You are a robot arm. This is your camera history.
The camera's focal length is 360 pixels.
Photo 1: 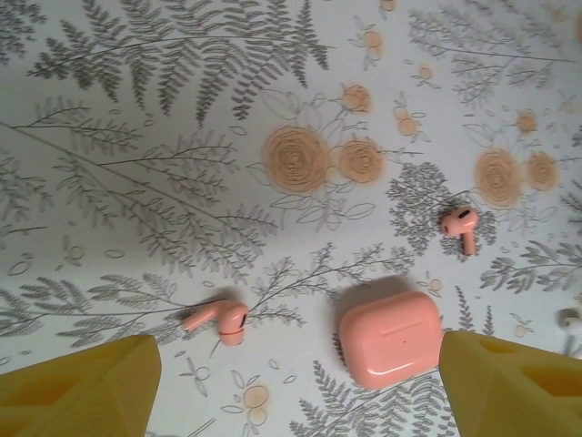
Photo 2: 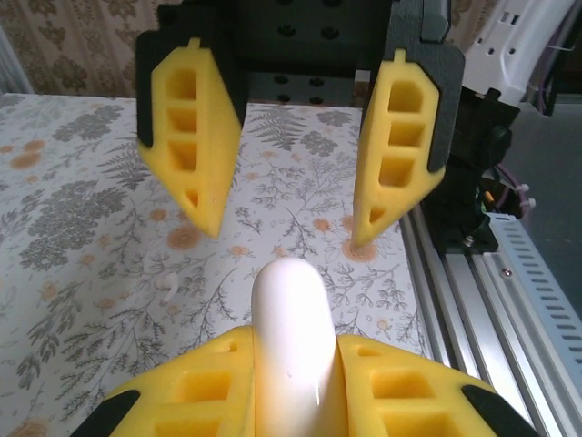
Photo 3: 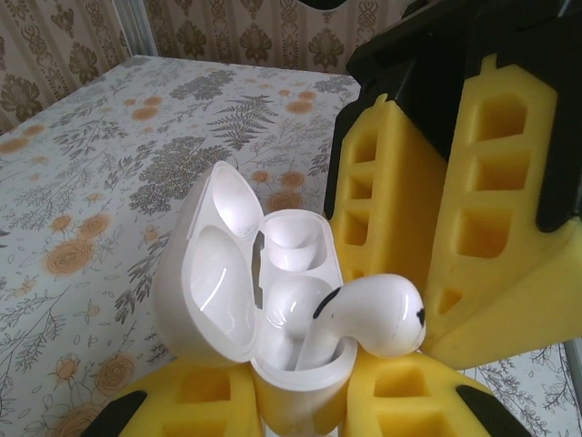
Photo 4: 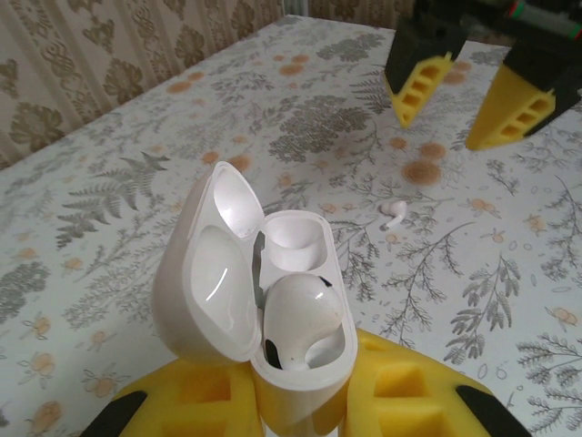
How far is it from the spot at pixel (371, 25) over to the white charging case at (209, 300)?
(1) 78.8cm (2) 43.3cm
(1) 78.8cm

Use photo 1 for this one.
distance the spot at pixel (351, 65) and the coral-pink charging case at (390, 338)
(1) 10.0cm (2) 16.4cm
(2) 16.4cm

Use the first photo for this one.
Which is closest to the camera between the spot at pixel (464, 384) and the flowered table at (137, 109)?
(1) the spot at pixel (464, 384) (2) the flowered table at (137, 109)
(1) the spot at pixel (464, 384)

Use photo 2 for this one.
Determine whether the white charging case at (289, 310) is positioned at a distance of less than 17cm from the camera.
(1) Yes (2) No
(1) Yes

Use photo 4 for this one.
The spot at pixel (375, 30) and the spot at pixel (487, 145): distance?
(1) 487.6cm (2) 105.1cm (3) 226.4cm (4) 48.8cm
(4) 48.8cm

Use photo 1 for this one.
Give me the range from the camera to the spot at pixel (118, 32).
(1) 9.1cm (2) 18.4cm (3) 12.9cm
(2) 18.4cm

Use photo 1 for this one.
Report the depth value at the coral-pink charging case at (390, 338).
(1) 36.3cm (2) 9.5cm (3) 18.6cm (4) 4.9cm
(3) 18.6cm

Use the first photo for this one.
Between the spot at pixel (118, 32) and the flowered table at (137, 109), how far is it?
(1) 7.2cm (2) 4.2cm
(2) 4.2cm

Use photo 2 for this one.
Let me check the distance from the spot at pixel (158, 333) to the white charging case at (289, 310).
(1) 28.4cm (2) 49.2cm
(1) 28.4cm

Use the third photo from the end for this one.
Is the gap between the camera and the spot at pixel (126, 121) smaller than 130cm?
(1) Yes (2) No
(1) Yes

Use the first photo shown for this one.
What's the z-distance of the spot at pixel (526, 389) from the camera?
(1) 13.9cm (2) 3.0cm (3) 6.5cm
(3) 6.5cm

